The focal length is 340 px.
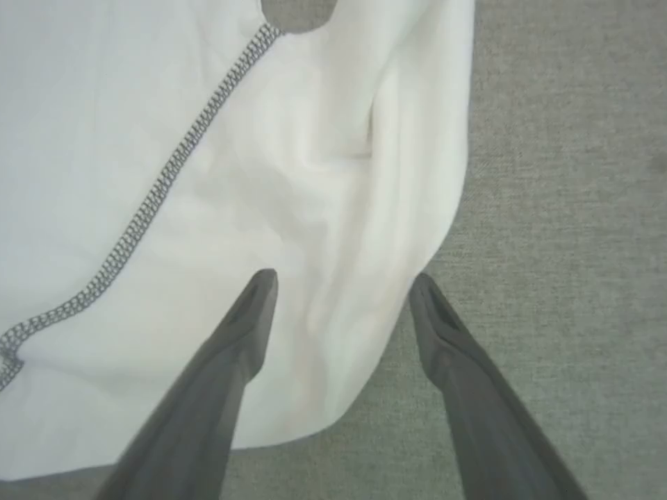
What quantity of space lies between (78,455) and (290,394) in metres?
0.084

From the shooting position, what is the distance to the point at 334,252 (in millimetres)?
113

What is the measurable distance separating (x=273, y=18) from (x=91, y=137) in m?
0.090

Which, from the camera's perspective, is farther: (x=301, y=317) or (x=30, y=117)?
(x=30, y=117)

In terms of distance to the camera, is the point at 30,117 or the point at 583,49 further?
the point at 30,117

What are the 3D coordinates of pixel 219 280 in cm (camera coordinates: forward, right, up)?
(12.3, -4.0, -1.1)

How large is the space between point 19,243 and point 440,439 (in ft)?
0.579

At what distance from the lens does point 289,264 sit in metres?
0.118

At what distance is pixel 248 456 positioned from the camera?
11.6 cm

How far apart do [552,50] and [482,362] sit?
116 millimetres

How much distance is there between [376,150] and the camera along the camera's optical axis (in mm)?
112

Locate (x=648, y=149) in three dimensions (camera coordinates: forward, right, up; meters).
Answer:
(0.112, 0.105, 0.033)

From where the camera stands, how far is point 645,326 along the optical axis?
10.3 centimetres

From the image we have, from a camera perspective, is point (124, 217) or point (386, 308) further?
point (124, 217)

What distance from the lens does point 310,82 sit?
126 millimetres

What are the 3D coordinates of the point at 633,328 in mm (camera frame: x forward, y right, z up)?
(103, 92, -24)

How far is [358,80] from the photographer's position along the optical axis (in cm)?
11.2

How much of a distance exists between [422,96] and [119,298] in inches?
5.15

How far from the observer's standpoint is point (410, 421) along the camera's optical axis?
0.361ft

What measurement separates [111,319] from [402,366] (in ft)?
0.348

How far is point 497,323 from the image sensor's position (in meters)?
0.108
